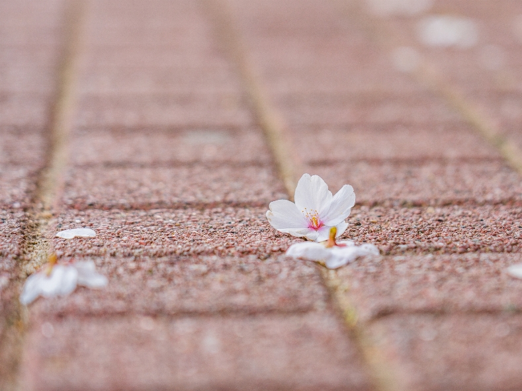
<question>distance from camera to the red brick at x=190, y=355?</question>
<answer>331 millimeters</answer>
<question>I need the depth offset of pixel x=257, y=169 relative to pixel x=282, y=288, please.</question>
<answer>117 millimeters</answer>
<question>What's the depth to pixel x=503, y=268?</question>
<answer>381 millimeters</answer>
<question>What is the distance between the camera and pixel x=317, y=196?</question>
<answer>413 millimeters</answer>
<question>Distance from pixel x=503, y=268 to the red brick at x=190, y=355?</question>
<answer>117 millimeters</answer>
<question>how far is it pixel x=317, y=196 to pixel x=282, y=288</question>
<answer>57 millimeters</answer>
